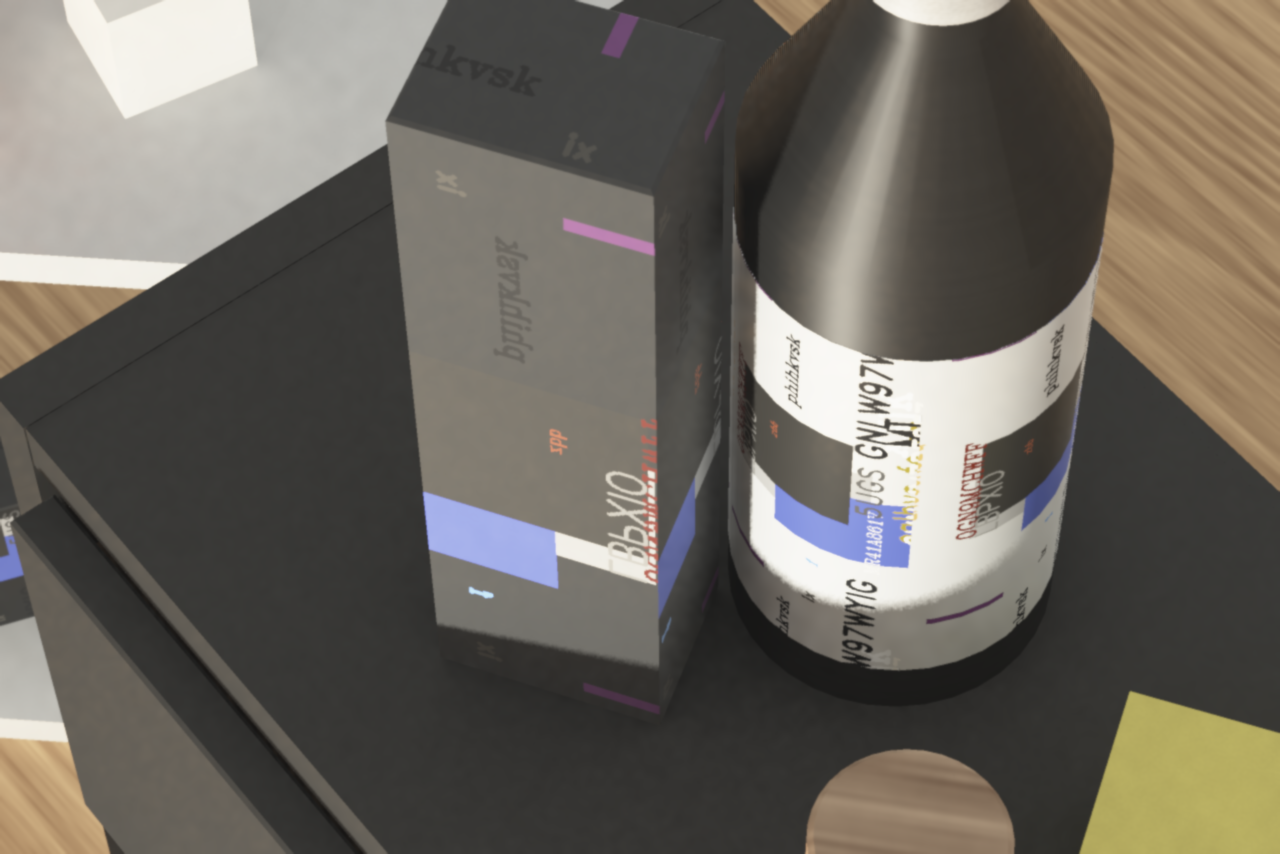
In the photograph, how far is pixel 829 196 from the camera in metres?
0.676

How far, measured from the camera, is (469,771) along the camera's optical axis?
79.0 cm

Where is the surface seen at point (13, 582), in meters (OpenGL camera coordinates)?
(-0.245, -0.061, -1.487)

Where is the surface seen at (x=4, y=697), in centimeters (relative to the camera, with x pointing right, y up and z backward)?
(-24.9, -10.6, -149.0)

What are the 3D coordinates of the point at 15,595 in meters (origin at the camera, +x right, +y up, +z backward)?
(-0.245, -0.066, -1.494)

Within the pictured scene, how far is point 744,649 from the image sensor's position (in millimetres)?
806

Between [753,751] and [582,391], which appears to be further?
[753,751]

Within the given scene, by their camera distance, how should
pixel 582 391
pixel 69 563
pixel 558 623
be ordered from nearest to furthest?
pixel 582 391
pixel 558 623
pixel 69 563

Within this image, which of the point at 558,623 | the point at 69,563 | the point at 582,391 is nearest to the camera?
the point at 582,391

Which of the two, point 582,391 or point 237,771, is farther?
point 237,771

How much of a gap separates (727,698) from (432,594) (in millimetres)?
68

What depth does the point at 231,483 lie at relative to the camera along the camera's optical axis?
2.727ft

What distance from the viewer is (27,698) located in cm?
149.0

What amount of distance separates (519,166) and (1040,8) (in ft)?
3.541

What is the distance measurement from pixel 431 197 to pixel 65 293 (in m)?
0.972

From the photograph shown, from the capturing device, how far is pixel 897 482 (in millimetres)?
728

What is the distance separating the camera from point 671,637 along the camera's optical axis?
0.779m

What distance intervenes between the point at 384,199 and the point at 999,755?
198mm

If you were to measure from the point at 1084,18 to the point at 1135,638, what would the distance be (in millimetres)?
928

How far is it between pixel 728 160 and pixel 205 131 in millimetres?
414

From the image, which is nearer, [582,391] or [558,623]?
[582,391]

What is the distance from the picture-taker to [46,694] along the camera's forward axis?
1491 millimetres

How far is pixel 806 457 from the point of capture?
2.406ft
